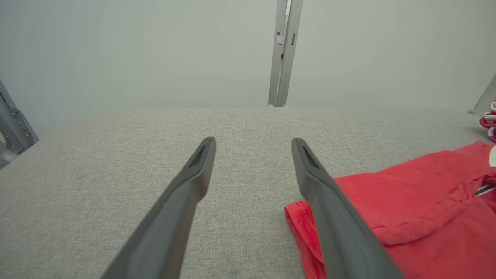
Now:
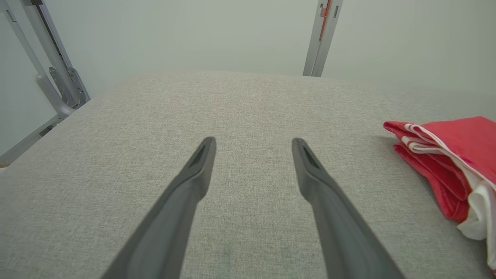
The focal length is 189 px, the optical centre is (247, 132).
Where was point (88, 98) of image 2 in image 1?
[36, 139]
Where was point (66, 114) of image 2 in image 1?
[9, 161]
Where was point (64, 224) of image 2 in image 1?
out of view
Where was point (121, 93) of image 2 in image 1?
[50, 148]
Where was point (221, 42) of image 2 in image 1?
[181, 73]
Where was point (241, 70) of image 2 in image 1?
[205, 100]
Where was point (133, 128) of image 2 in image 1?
[49, 203]
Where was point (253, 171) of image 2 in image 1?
[191, 257]
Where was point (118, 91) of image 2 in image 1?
[47, 146]
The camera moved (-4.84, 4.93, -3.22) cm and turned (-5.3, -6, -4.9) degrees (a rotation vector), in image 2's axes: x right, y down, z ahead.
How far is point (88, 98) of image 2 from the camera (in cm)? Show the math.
In image 1: (36, 139)
Lens distortion: too large to triangulate
Estimated depth ≈ 86.6 cm
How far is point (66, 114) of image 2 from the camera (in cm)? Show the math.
In image 1: (9, 161)
Lens distortion: too large to triangulate
Estimated depth ≈ 77.6 cm
